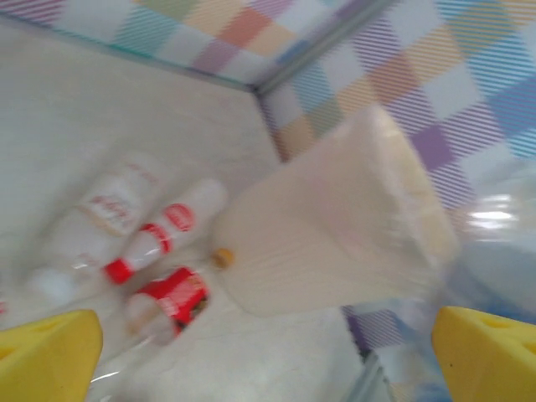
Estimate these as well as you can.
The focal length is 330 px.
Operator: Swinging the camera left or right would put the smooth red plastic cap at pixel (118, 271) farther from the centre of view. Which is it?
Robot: right
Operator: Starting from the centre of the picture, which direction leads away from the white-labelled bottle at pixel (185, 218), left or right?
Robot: right
